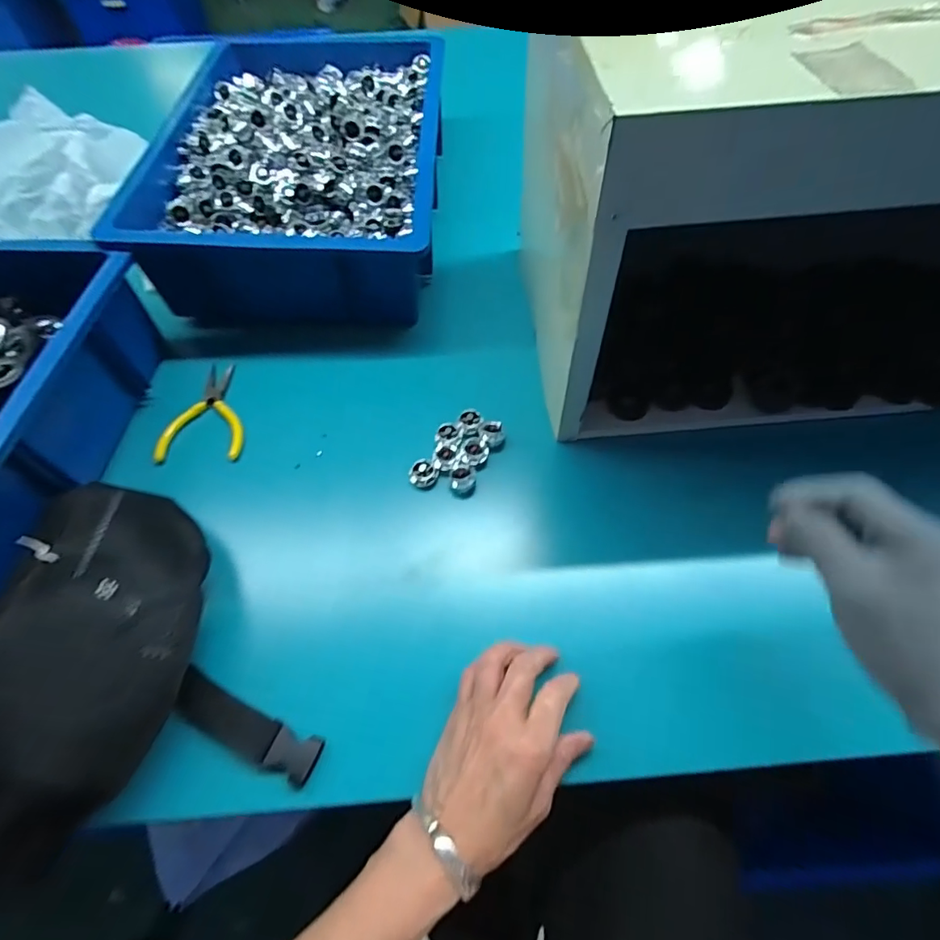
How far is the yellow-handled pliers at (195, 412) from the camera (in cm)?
50.3
